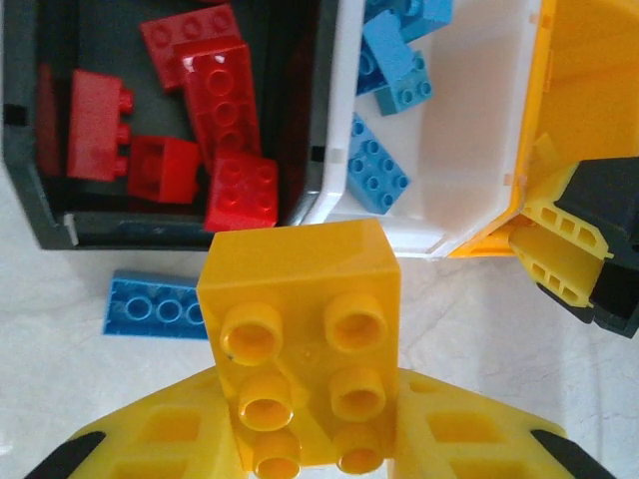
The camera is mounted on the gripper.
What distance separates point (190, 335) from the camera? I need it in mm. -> ~224 millimeters.
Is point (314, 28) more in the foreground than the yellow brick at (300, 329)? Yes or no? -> No.
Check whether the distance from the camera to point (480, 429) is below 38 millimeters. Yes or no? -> No.
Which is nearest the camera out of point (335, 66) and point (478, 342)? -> Point (335, 66).
